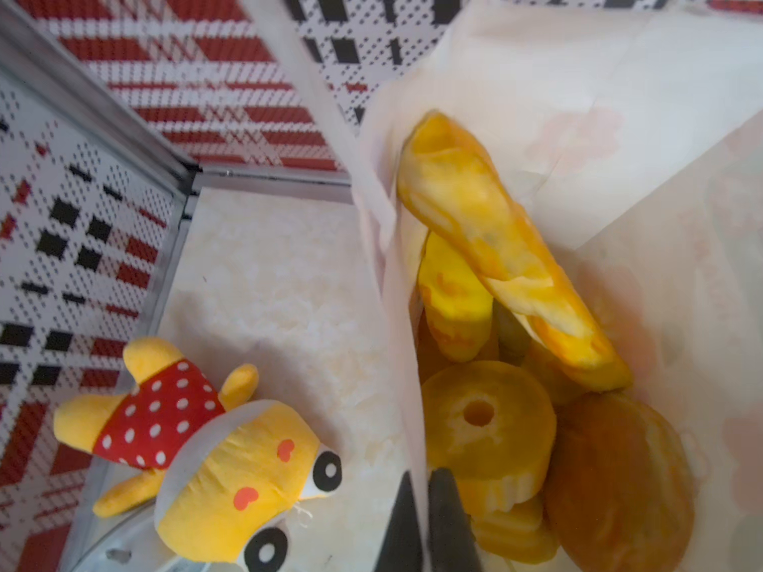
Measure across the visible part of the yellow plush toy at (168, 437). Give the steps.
Real size ≈ 19.1 cm
Opposite edges: (82, 395), (298, 500)
Size in pixels = √((298 − 82)² + (500 − 395)²) = 240 px
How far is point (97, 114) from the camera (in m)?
0.31
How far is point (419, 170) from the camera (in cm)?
11.3
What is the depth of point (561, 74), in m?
0.12
